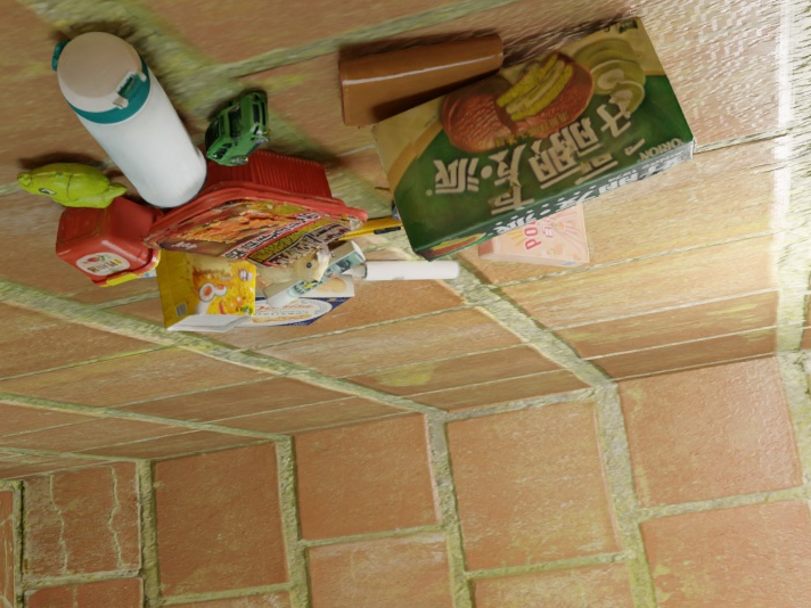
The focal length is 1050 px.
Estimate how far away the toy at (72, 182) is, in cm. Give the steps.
Endpoints: (17, 183), (125, 186)
True span: about 10.2 cm
Span in pixels = sqrt((125 - 17)^2 + (186 - 183)^2) = 108 px
Distance from the camera = focal length * true span / span in pixels = 1050 * 10.2 / 108 = 99.2 cm
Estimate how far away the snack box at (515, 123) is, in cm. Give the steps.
Endpoints: (392, 203), (673, 88)
True span: about 24.6 cm
Span in pixels = sqrt((673 - 392)^2 + (203 - 88)^2) = 304 px
Distance from the camera = focal length * true span / span in pixels = 1050 * 24.6 / 304 = 85.0 cm
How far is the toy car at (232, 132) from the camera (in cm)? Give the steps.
Endpoints: (242, 93), (242, 164)
True span: about 6.1 cm
Span in pixels = 164 - 93 = 71 px
Distance from the camera = focal length * true span / span in pixels = 1050 * 6.1 / 71 = 90.2 cm
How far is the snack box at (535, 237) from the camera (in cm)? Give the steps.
Endpoints: (480, 258), (584, 217)
True span: about 12.9 cm
Span in pixels = sqrt((584 - 480)^2 + (258 - 217)^2) = 112 px
Distance from the camera = focal length * true span / span in pixels = 1050 * 12.9 / 112 = 120.9 cm
